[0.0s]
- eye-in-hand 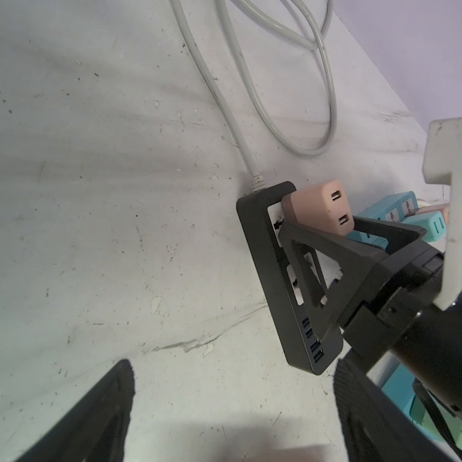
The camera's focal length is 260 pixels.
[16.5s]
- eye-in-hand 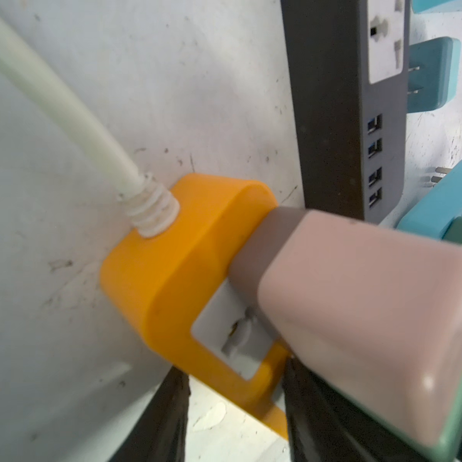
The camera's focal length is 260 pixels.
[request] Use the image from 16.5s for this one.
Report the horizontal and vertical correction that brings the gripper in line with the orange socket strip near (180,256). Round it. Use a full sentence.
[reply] Getting the TCP in line with the orange socket strip near (180,256) takes 1 centimetre left and 5 centimetres up.
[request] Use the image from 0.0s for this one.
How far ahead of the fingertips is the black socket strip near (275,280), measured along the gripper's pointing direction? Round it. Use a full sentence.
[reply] The approach depth from the fingertips to the black socket strip near (275,280) is about 12 centimetres.
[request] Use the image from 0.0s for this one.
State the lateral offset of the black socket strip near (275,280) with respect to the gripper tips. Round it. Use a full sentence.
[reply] The side-to-side move that centers the gripper on the black socket strip near (275,280) is 3 centimetres right.
